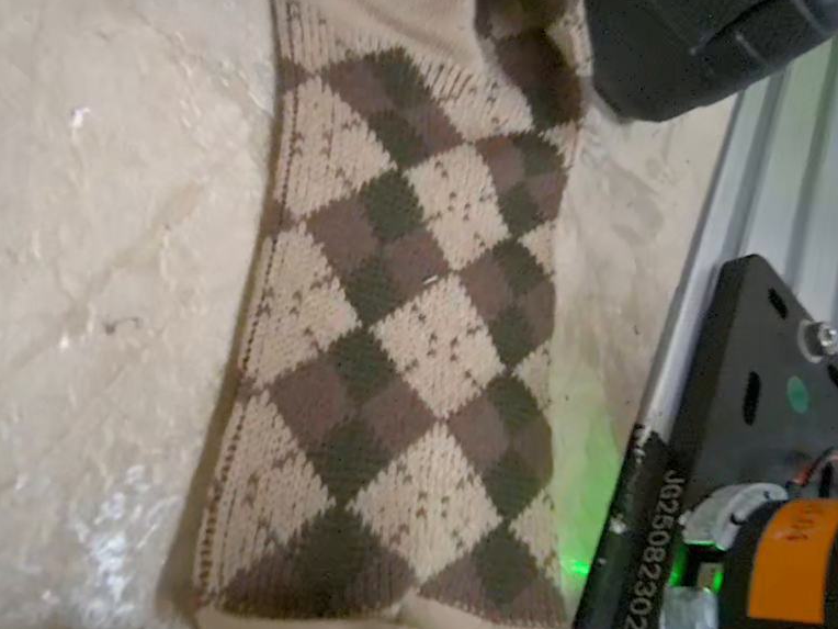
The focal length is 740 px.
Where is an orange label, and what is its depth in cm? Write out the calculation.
Location: (785, 595)
Edge pixels: (781, 620), (811, 500)
Apparent size = √((811 − 781)² + (620 − 500)²) = 124 px
Physical size ≈ 2.5 cm
Depth = focal length × physical size / apparent size = 740 × 2.5 / 124 = 14.9 cm
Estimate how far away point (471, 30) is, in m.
0.161
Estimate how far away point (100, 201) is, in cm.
12.2
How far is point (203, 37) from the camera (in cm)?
13.9
